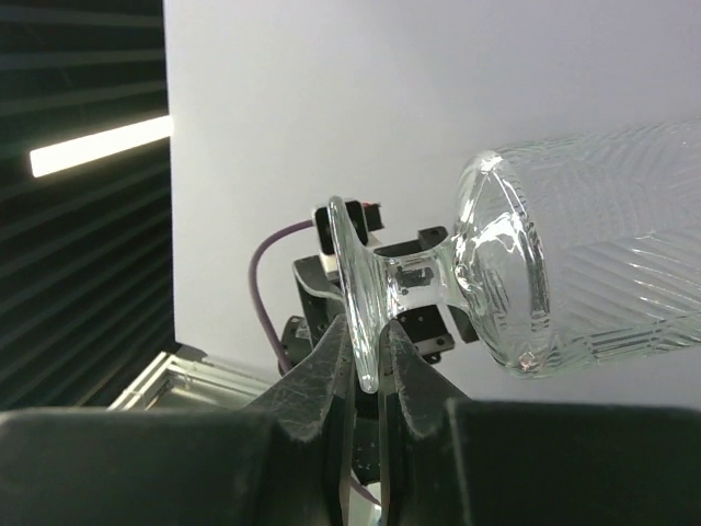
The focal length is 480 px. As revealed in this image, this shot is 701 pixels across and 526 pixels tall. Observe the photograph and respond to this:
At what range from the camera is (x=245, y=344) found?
2.805 feet

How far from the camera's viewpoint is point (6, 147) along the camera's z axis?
174.7 cm

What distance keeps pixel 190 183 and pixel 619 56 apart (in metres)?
0.59

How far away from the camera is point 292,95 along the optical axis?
24.35 inches

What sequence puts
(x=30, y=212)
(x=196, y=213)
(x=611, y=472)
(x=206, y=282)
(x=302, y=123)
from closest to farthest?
1. (x=611, y=472)
2. (x=302, y=123)
3. (x=196, y=213)
4. (x=206, y=282)
5. (x=30, y=212)

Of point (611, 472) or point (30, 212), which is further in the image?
point (30, 212)

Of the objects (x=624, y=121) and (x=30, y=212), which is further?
(x=30, y=212)

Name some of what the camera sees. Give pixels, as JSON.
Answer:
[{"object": "bowl", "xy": [634, 252]}]

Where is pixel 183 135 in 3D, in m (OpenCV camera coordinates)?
(-0.233, -0.179, 0.680)

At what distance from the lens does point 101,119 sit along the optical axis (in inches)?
81.48

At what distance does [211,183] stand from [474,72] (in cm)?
39.4

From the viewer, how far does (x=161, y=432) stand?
1.29 inches

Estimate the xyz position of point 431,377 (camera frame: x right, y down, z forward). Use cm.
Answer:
(1.6, 2.2, 9.1)

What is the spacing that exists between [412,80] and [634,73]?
255 millimetres

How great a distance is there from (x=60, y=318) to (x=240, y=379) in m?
1.96

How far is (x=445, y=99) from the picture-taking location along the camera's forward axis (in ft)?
1.90

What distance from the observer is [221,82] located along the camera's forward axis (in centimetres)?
63.4

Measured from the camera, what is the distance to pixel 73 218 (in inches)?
87.47
